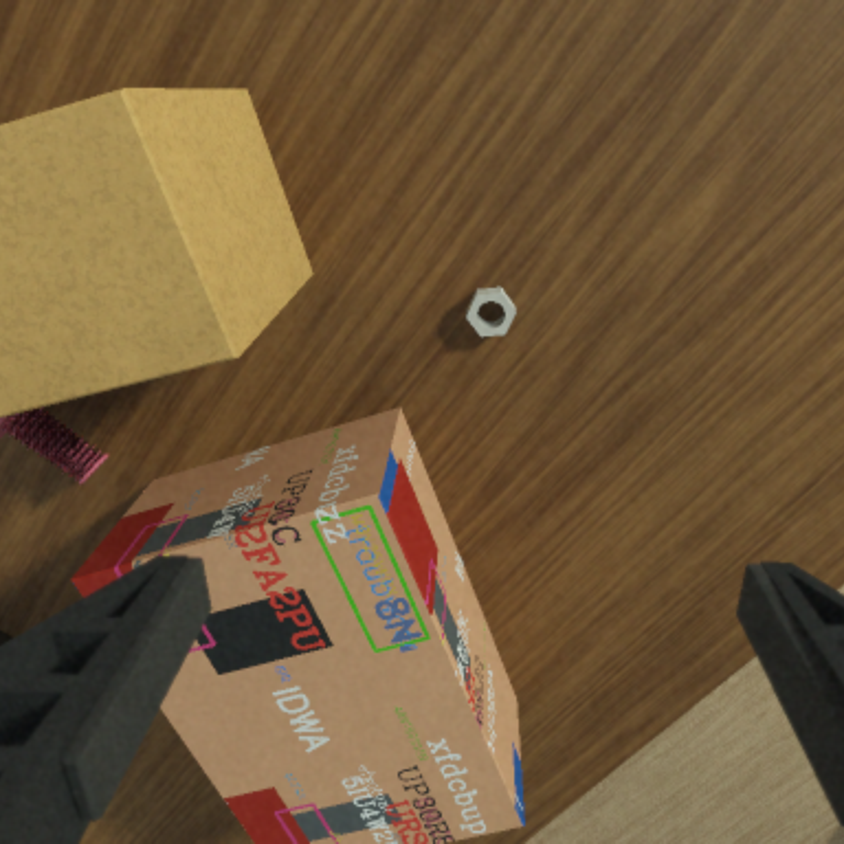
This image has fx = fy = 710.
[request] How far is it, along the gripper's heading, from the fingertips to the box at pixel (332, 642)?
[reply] 0.124 meters.
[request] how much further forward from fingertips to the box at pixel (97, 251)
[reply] 0.099 meters.
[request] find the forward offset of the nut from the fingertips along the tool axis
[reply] 0.187 meters.
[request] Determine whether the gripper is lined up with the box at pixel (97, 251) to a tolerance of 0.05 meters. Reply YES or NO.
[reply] NO.
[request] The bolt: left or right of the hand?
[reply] Left.
